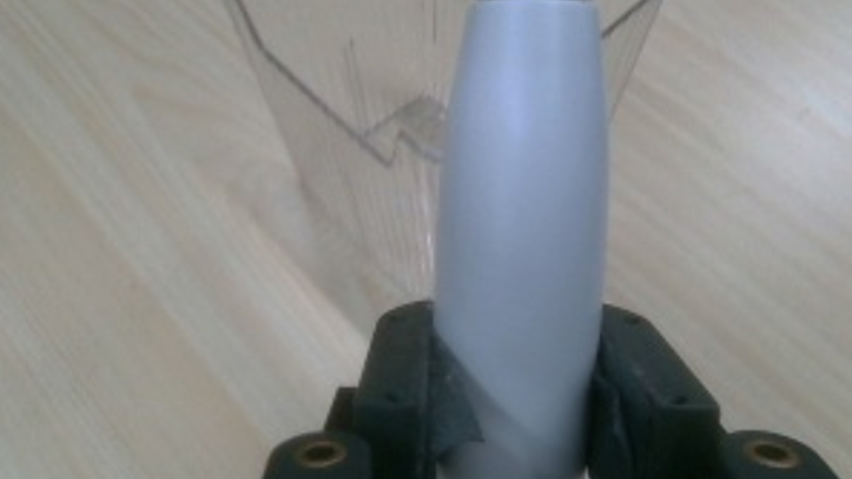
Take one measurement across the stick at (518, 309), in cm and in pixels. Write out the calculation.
True size: about 2.4 cm
Opposite edges: (434, 306), (600, 313)
Size in the image = sqrt((600 - 434)^2 + (313 - 306)^2) = 166 px
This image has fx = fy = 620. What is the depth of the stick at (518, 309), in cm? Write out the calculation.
Depth = focal length * true size / size in the image = 620 * 2.4 / 166 = 9.0 cm
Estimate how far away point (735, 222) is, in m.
0.27
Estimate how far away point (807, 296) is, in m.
0.26
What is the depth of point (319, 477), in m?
0.07
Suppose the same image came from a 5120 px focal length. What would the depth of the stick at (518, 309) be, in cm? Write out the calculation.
Depth = focal length * true size / size in the image = 5120 * 2.4 / 166 = 74.0 cm
